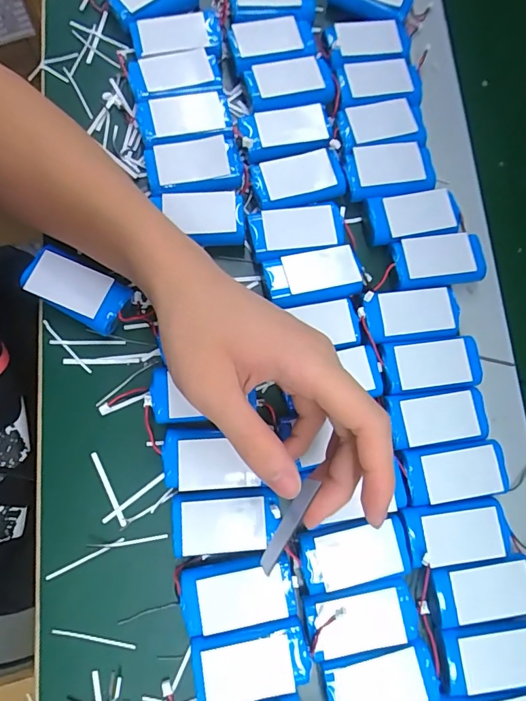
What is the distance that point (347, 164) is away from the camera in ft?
1.074

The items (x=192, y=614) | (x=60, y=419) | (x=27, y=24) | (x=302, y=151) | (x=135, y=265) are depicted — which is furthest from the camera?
(x=27, y=24)

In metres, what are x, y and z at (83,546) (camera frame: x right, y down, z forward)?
(-0.113, 0.123, 0.278)

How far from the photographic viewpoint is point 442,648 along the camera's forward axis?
0.272 metres

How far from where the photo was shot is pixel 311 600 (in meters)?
0.270

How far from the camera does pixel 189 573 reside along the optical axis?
27.0 centimetres

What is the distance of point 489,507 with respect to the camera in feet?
0.934

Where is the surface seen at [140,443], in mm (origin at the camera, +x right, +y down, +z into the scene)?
(-81, 61, 293)

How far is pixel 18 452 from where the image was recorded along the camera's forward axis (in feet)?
1.224

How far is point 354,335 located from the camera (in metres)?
0.304

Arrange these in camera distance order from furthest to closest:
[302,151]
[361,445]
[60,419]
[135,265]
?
[302,151]
[60,419]
[135,265]
[361,445]

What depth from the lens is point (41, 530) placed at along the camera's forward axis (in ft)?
0.911

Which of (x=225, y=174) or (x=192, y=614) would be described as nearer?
(x=192, y=614)

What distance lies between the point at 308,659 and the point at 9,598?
0.989ft

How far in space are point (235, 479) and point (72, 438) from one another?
11.1 cm

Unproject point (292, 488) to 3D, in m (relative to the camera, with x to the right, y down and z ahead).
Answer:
(0.014, 0.065, 0.207)

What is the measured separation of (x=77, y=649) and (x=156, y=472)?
0.111 m

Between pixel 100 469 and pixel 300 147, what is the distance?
26.7 centimetres

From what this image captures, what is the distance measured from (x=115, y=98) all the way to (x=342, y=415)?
300 millimetres

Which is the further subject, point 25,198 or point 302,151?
point 302,151

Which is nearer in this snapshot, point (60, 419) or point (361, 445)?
point (361, 445)

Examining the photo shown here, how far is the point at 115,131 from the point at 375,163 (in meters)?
0.201

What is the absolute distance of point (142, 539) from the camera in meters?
0.282
